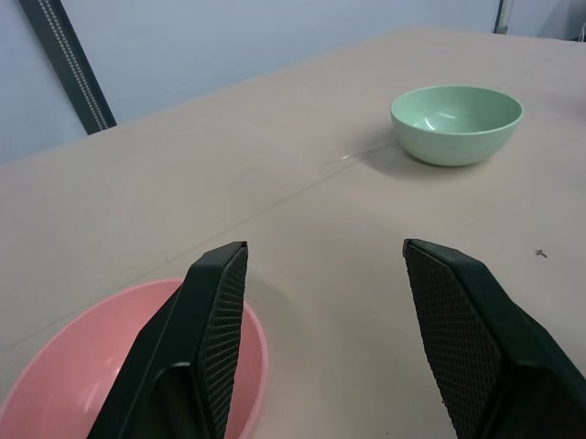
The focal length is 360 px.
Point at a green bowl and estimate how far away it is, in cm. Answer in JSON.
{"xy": [456, 123], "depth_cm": 42.6}
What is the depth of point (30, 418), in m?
0.19
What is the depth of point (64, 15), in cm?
67.8
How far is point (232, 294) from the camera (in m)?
0.08
